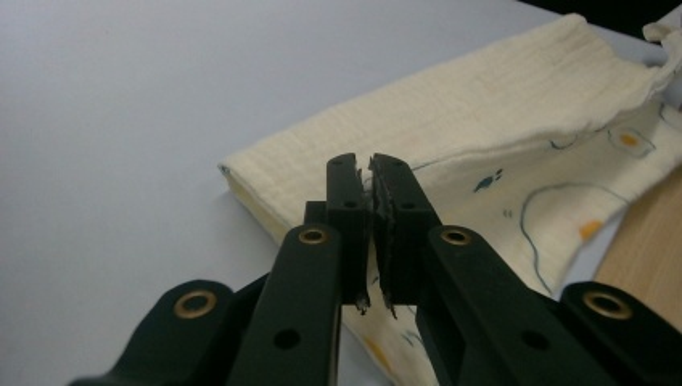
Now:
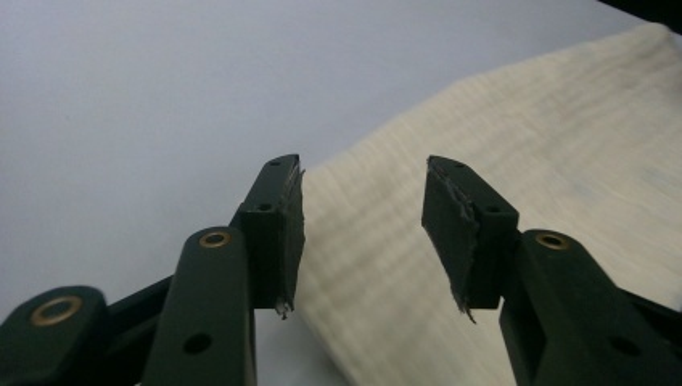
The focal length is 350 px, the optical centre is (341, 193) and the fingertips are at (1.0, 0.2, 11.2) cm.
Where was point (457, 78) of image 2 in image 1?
[410, 72]
